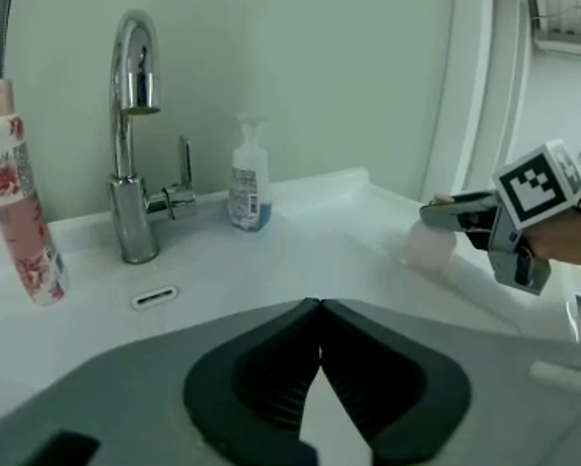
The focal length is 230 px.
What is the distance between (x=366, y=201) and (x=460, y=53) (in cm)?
107.7

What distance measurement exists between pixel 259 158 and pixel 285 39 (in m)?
0.352

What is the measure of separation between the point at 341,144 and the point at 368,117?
14.8 centimetres

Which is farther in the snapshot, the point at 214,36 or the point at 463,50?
the point at 463,50

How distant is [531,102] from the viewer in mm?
1954

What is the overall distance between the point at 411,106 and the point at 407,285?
855mm

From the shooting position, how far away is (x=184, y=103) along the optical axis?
393mm

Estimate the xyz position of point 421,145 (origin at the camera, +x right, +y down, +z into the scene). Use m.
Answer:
(0.642, -0.414, 0.988)

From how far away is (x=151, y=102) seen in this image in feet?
0.373

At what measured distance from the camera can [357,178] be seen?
0.557 meters

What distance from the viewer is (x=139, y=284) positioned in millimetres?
259

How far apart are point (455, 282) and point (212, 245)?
13.80 inches

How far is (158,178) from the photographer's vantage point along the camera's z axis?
43.6 cm

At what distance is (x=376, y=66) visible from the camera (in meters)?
0.602

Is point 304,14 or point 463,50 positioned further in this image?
point 463,50

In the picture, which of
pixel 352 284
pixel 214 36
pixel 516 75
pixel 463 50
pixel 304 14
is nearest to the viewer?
pixel 352 284

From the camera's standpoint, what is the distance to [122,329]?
234mm

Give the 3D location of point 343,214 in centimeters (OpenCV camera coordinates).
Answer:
(10.5, -3.6, 45.9)

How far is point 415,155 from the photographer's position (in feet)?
3.228

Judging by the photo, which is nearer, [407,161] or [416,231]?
[416,231]

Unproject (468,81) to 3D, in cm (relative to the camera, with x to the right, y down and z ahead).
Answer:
(88.2, -72.4, 81.3)

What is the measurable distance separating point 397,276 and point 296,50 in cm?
53.0

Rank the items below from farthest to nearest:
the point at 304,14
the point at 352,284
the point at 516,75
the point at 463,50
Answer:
the point at 516,75, the point at 463,50, the point at 304,14, the point at 352,284
